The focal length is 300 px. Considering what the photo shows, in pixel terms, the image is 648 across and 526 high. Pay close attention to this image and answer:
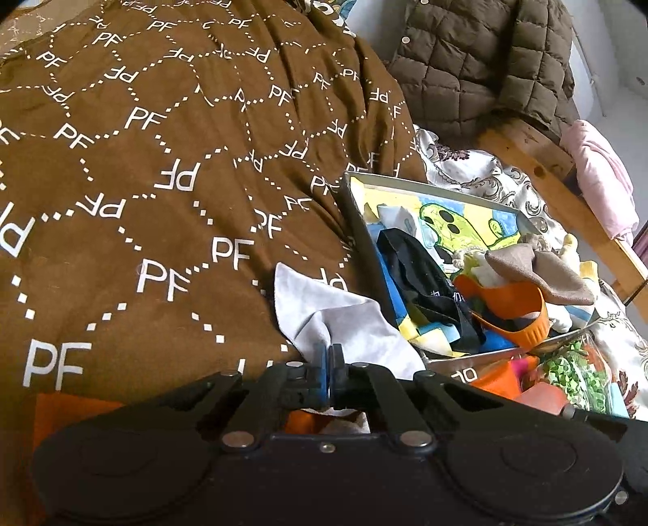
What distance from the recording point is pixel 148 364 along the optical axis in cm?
11.7

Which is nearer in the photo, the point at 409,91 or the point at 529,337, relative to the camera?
the point at 529,337

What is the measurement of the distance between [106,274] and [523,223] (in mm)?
586

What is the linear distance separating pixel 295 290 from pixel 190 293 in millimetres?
66

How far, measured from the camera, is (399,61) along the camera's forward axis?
2.039 ft

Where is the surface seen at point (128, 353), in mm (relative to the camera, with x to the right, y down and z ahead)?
(-90, 33, 113)

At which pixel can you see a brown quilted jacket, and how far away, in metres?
(478, 61), 0.544 metres

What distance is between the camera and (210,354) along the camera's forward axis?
14.4cm

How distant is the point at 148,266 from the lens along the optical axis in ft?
0.481

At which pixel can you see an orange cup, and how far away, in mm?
(514, 312), 217 mm

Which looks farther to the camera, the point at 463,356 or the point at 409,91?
the point at 409,91

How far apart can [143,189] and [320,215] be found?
7.43 inches

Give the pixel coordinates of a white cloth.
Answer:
(340, 320)

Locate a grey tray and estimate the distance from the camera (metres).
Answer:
[357,211], 0.305 metres

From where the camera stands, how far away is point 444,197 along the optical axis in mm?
424

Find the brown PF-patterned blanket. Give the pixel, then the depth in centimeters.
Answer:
[162,182], 19.6 centimeters

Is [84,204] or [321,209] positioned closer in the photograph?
[84,204]

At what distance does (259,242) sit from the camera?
0.222m

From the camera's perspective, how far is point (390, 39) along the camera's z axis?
32.09 inches

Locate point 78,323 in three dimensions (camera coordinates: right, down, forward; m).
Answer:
(-0.112, 0.019, 0.101)

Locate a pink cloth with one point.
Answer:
(604,178)

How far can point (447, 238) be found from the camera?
38.0 cm

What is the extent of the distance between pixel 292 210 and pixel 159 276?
183 millimetres
